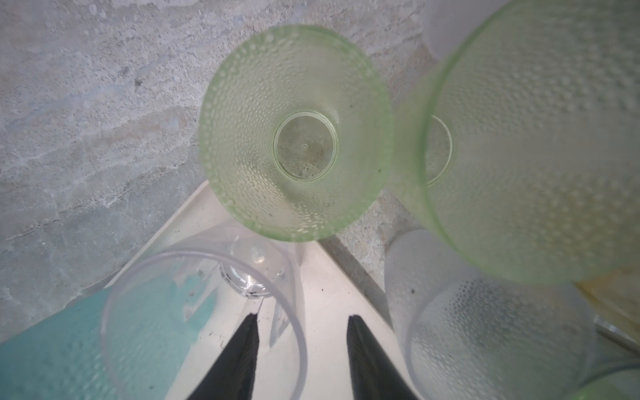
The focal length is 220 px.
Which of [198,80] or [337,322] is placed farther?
[337,322]

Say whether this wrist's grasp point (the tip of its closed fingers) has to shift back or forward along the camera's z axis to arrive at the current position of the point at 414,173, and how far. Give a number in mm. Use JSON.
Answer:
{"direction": "back", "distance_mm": 28}

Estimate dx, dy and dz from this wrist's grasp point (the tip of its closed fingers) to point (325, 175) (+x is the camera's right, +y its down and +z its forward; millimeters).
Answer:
(16, -67, 65)

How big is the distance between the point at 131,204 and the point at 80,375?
0.12 meters

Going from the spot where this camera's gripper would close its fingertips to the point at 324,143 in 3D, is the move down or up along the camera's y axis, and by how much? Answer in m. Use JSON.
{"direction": "up", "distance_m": 0.087}

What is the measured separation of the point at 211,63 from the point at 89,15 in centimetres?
9.1

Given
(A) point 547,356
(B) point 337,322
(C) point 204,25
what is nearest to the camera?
(A) point 547,356

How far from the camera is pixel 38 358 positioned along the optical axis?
0.09 metres

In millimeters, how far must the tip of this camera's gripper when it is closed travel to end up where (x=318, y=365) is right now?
126

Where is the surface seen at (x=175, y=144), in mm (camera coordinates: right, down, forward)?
(-95, -39, 168)

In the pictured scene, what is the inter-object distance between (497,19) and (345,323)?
0.603 feet

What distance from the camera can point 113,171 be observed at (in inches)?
6.87

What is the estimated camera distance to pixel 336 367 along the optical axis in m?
0.19

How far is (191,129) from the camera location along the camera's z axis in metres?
0.17

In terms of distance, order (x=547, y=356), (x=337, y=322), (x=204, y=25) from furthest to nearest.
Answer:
(x=337, y=322) > (x=204, y=25) > (x=547, y=356)

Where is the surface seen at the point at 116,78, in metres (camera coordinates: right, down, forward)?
(-0.135, -0.082, 0.162)

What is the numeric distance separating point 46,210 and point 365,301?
10.52 inches

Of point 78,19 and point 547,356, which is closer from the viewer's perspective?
point 547,356

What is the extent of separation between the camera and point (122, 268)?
18.9 centimetres

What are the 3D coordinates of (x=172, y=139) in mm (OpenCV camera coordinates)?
(-97, -42, 167)

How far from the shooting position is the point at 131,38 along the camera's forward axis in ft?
0.51

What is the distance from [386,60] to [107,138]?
0.687ft

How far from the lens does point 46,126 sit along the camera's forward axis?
172mm

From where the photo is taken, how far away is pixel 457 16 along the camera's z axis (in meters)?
0.14

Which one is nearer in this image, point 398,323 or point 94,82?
point 398,323

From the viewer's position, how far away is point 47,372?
0.278ft

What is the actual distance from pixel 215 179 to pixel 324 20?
127 millimetres
